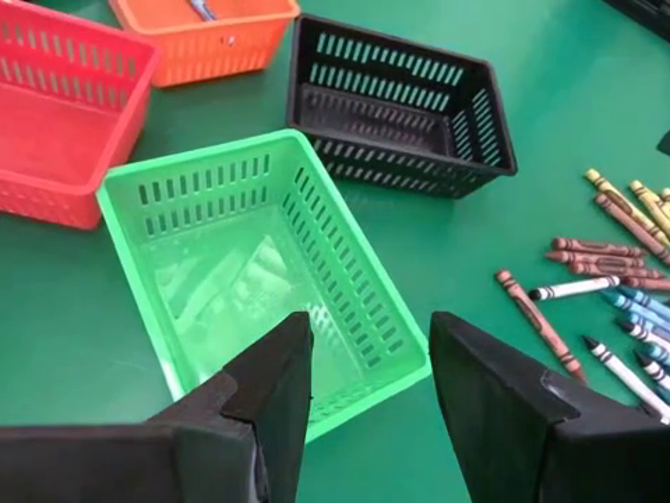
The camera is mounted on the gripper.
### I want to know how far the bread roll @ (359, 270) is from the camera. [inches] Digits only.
No bread roll visible.

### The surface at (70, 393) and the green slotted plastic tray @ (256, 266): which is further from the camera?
green slotted plastic tray @ (256, 266)

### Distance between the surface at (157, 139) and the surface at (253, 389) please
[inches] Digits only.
10.6

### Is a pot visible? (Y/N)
N.

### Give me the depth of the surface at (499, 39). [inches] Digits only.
18.8

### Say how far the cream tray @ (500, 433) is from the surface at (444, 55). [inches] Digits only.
Not visible.

